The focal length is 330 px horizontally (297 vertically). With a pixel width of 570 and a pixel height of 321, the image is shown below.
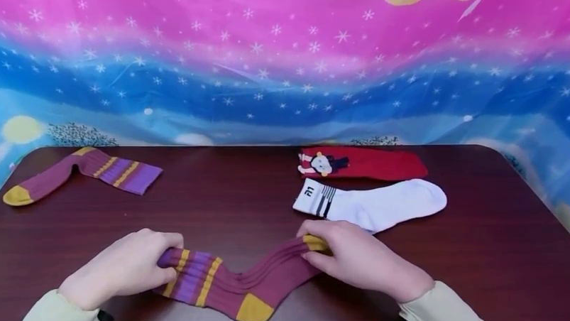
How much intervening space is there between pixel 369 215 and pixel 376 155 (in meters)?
0.182

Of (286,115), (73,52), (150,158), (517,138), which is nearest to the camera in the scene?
(73,52)

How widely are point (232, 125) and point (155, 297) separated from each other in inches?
13.08

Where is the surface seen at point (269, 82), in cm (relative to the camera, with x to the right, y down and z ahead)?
(-2.5, -13.9, 52.2)

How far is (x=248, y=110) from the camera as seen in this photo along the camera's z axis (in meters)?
0.576

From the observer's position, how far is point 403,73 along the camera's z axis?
0.588m

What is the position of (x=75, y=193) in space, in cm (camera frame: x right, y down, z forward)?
(-39.0, 6.9, 58.4)

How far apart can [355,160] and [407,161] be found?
108 mm

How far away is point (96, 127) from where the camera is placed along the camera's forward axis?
2.009 ft

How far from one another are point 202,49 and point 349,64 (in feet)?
0.726

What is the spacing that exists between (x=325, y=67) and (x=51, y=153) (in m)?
0.612

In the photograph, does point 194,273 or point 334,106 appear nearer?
point 194,273

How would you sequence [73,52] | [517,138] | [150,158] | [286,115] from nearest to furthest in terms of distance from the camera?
[73,52], [286,115], [150,158], [517,138]

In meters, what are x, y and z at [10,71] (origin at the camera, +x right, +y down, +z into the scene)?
(-0.473, -0.169, 0.509)

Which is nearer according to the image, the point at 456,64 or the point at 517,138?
the point at 456,64

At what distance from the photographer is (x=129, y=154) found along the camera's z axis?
26.89 inches

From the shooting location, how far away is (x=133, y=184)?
1.965 ft

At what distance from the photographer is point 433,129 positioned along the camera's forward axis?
74.2 centimetres

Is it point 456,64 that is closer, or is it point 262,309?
point 262,309

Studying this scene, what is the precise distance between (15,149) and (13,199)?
0.129 metres

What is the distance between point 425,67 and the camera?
0.598 m

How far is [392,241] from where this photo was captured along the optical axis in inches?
22.03

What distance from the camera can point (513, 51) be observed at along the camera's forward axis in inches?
23.23
